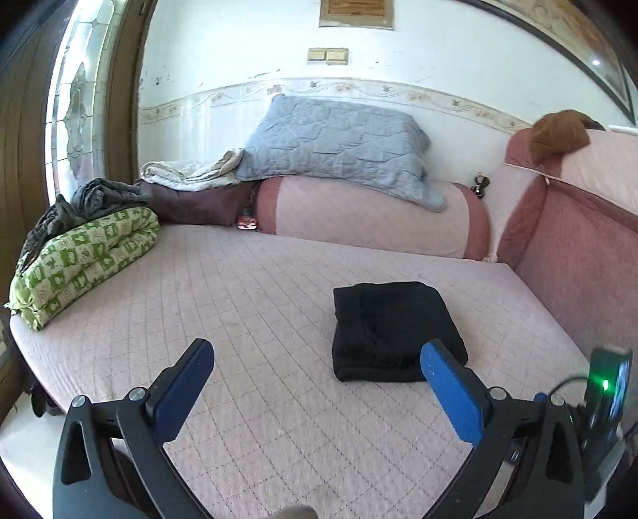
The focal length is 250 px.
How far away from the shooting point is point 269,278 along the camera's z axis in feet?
1.719

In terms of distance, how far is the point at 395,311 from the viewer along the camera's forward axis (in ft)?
1.217

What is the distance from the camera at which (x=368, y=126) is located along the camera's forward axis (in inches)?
28.19

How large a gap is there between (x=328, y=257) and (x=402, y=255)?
23.4 cm

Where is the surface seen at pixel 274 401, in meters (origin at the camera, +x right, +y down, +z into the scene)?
(-0.052, 0.162, 0.261)

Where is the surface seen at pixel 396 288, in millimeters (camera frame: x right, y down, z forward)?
(134, 35, 403)

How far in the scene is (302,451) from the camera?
20.3 centimetres

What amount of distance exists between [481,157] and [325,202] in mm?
734

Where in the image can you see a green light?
(606,385)

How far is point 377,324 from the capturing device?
35.1cm

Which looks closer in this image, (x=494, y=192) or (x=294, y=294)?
(x=294, y=294)

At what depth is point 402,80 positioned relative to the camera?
74.5 cm

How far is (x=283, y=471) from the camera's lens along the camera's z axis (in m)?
0.181

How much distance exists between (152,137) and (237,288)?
4.130ft

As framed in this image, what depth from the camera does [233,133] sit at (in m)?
0.978

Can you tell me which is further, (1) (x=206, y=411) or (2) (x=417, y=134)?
(2) (x=417, y=134)

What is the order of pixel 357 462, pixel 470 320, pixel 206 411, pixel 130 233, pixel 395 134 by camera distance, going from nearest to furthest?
pixel 357 462 < pixel 206 411 < pixel 470 320 < pixel 130 233 < pixel 395 134

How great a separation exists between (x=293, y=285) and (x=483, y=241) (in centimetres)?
65.8
